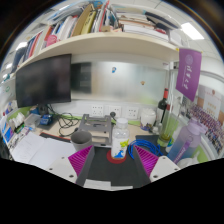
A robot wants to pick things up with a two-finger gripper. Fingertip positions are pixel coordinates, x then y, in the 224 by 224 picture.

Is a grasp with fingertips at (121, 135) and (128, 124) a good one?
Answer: Yes

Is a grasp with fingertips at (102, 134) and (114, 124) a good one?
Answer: No

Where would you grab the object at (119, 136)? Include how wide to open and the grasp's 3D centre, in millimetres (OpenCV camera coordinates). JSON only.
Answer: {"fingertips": [[111, 130], [129, 127]], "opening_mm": 63, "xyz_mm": [28, 57, 276]}

